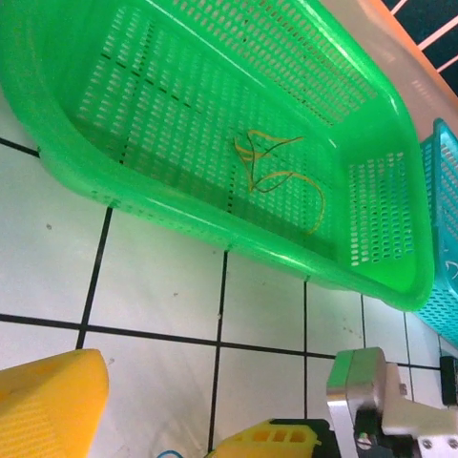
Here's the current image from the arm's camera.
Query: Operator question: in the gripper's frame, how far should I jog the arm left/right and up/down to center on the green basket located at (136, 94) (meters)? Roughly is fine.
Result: Left by 0.12 meters and up by 0.04 meters
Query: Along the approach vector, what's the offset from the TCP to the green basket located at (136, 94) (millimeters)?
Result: About 241 millimeters
